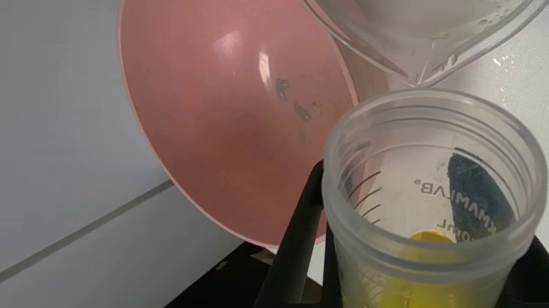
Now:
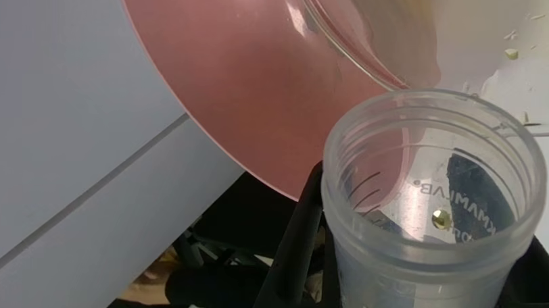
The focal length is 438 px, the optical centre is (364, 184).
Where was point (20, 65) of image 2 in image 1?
[1, 106]
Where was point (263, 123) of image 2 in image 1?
[230, 171]
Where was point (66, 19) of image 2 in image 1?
[56, 73]
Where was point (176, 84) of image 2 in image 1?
[153, 127]
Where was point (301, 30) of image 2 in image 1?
[272, 93]
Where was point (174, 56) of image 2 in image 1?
[155, 102]
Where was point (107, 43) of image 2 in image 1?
[88, 103]
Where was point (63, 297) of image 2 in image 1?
out of view
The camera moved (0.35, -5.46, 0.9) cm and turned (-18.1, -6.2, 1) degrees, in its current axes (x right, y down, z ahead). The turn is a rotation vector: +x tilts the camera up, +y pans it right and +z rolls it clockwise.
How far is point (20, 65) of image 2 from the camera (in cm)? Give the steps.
In image 1: (1, 106)
Lens distortion: small
With the camera's turn undone = (1, 106) rotated by (18.1, 6.2, -1) degrees = (39, -31)
Shift in y = -31 − 65 = -96 px
Pixels from centre = -31 − 184 = -215 px
Depth = (focal length × move down − pixels from centre × move ahead) ÷ shift = (438 × (-5.46) − (-215) × 0.9) ÷ (-96) = (-2391.48 − (-193.5)) ÷ (-96) = -2197.98 ÷ (-96) = 22.9 cm
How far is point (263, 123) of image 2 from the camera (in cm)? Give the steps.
In image 1: (230, 171)
Lens distortion: small
With the camera's turn undone = (230, 171) rotated by (18.1, 6.2, -1) degrees = (273, 31)
Shift in y = 31 − 123 = -92 px
Pixels from centre = 31 − 184 = -153 px
Depth = (focal length × move down − pixels from centre × move ahead) ÷ shift = (438 × (-5.46) − (-153) × 0.9) ÷ (-92) = (-2391.48 − (-137.7)) ÷ (-92) = -2253.78 ÷ (-92) = 24.5 cm
